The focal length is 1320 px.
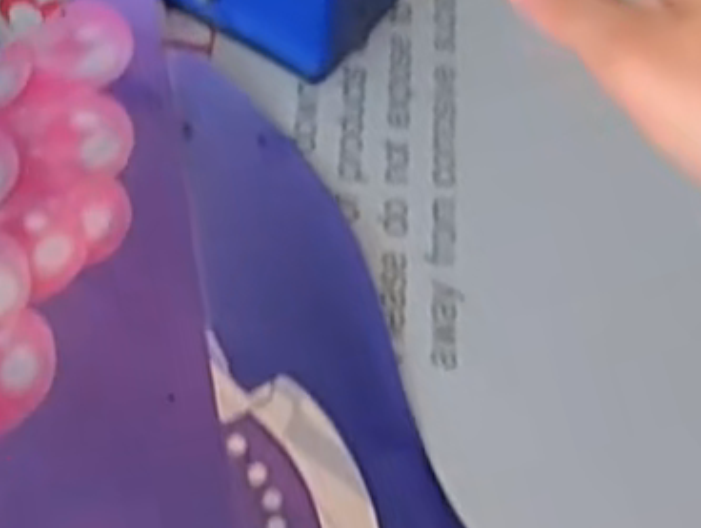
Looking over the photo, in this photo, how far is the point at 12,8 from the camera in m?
0.53

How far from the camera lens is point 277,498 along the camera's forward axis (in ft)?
1.43

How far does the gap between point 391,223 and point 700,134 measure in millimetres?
199

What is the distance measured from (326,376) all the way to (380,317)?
0.098 feet

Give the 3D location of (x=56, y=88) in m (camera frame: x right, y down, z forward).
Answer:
(-0.117, -0.069, 0.514)

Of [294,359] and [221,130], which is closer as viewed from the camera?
[294,359]

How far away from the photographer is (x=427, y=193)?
51.2cm

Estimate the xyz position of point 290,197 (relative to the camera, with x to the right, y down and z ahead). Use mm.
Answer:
(-23, -25, 500)

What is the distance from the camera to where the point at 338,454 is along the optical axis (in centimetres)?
44.8

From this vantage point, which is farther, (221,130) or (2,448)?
(221,130)

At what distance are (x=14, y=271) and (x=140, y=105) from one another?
0.288 ft

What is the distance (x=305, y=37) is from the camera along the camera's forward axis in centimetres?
51.2

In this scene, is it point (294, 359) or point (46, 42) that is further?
point (46, 42)

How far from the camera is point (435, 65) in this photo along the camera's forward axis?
0.55 m

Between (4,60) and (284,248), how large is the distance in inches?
5.57

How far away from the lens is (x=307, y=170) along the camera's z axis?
20.03 inches

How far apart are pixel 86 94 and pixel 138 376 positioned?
4.95 inches

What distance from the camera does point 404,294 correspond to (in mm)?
487

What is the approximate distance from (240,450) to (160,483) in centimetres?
2.9

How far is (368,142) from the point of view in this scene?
52.3 centimetres

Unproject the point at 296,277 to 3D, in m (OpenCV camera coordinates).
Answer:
(-0.020, 0.005, 0.482)
